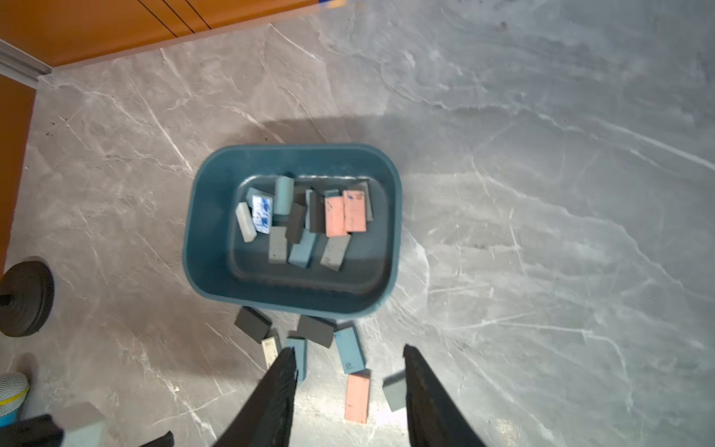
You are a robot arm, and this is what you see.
- If I'm facing the camera, should I look to my right or left of the white eraser @ (242, 210) to find the pink rectangular rubber eraser @ (353, 197)?
= left
- Of the right or left border of the picture, which does the white eraser @ (242, 210) sit away from?
= right
- If the photo were flipped upside down, which of the grey-blue eraser @ (346, 336) or the white eraser @ (242, 210) would end up nearer the top edge?
= the grey-blue eraser
